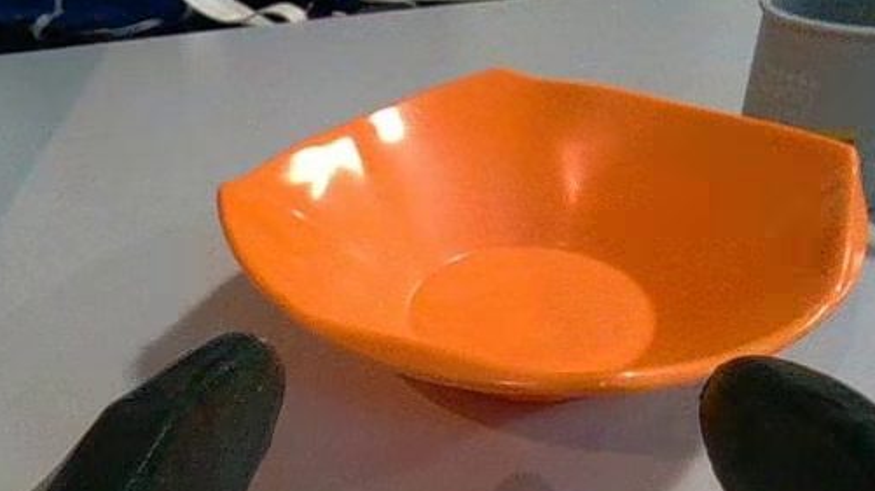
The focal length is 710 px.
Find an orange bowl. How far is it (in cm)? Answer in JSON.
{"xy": [544, 235], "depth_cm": 28.8}
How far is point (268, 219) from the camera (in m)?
0.225
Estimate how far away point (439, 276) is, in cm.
27.3
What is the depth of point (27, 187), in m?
0.373
